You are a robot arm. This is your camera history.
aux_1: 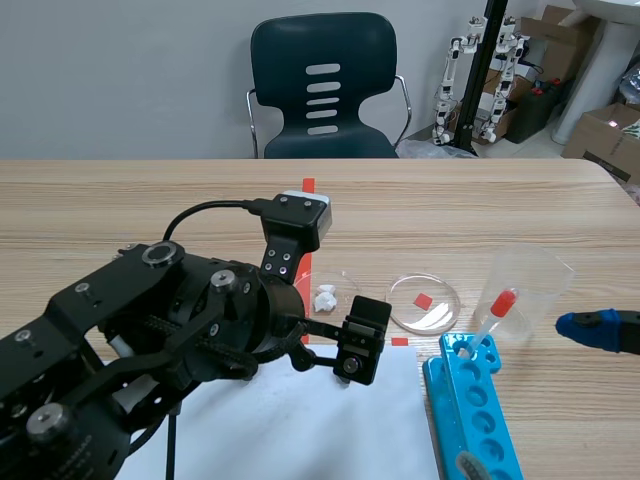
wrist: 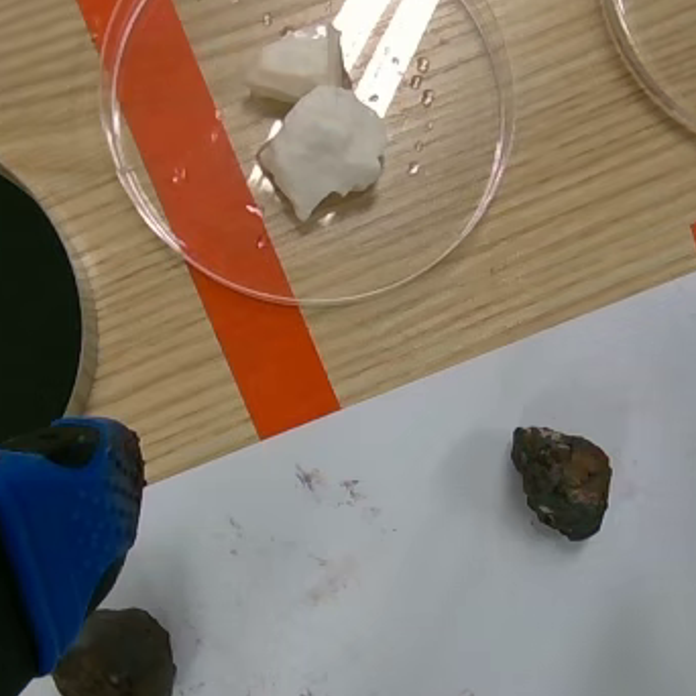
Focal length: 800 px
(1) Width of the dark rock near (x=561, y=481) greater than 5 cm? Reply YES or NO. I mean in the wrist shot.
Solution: NO.
